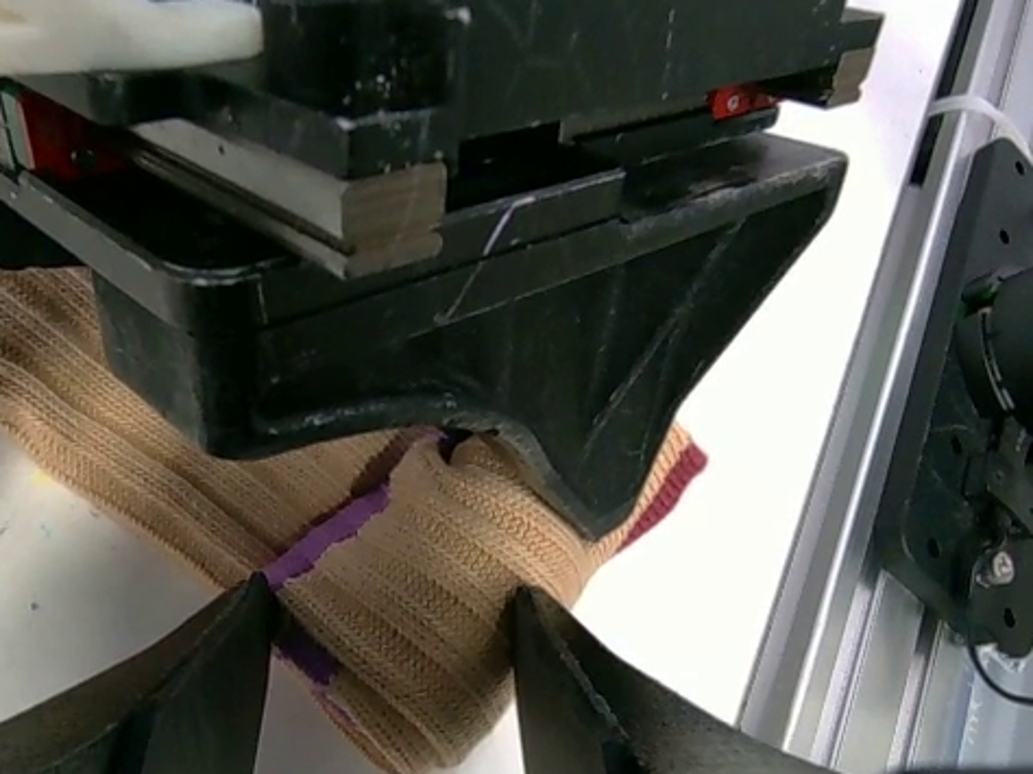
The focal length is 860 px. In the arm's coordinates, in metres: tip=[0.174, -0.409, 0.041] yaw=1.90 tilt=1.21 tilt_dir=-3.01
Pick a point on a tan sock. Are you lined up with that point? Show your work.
Tan sock: pixel (404, 624)
Where the gripper would land if lowered vertically: (389, 601)
Gap right in the picture ≈ -0.001 m
Gap up in the picture ≈ -0.005 m
Picture right, in the arm's axes = (cos(yaw), sin(yaw)) = (cos(1.90), sin(1.90)) = (-0.323, 0.946)
Picture up, in the arm's axes = (-sin(yaw), cos(yaw)) = (-0.946, -0.323)
Move = gap right × picture right + gap up × picture up = -0.001 × (-0.323, 0.946) + (-0.005) × (-0.946, -0.323) = (0.005, 0.001) m
New position = tip + move = (0.174, -0.409) + (0.005, 0.001) = (0.179, -0.408) m
Length of the move = √(0.005² + 0.001²) = 0.005 m
Lined up (within 0.02 m)? 0.005 < 0.02, so yes
